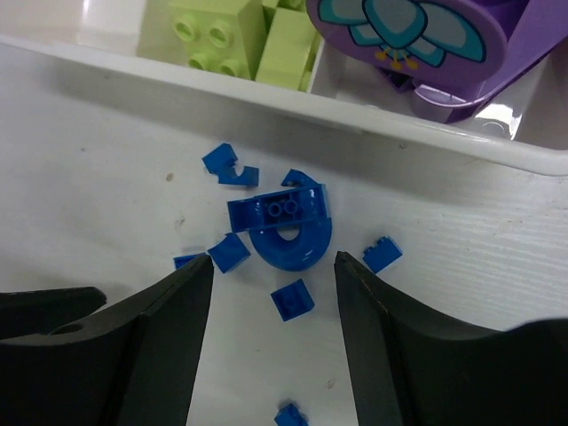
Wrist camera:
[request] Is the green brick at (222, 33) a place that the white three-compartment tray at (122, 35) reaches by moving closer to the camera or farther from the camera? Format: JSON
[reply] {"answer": "closer"}
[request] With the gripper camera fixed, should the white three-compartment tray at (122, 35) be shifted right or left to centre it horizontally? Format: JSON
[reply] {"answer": "right"}
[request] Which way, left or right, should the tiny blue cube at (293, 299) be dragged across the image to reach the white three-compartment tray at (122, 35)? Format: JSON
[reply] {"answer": "left"}
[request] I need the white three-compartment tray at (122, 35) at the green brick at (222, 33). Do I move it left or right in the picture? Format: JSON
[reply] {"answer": "right"}
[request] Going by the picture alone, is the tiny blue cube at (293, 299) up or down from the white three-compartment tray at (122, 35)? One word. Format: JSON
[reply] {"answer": "down"}
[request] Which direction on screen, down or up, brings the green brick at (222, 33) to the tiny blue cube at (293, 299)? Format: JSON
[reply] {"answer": "down"}
